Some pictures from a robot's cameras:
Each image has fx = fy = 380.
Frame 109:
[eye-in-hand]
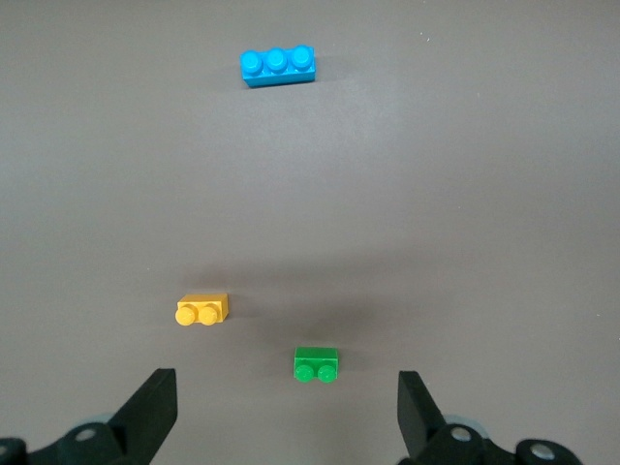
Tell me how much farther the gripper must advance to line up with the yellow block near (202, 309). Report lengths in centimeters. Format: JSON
{"value_cm": 34.5}
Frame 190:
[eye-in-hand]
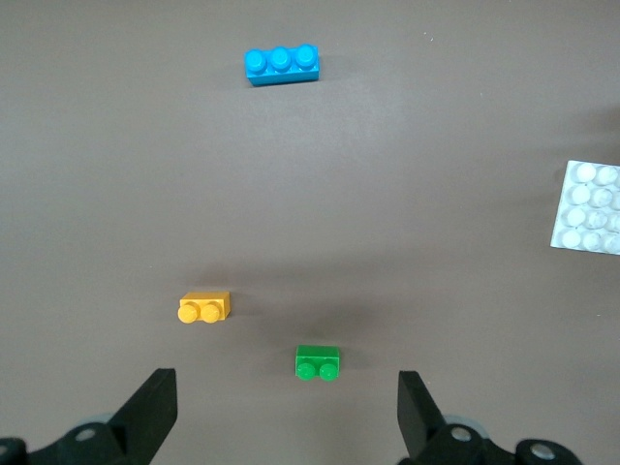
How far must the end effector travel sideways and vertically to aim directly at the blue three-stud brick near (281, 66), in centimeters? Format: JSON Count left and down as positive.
{"left_cm": 3.0, "down_cm": -24.9}
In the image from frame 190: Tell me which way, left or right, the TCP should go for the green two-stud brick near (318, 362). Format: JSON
{"value": "right"}
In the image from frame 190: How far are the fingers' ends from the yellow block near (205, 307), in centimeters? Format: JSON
{"value_cm": 37.9}
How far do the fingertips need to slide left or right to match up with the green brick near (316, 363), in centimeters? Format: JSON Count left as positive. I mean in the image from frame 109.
{"left_cm": -1.4}
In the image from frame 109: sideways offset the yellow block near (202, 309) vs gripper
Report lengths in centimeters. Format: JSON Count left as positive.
{"left_cm": 14.1}
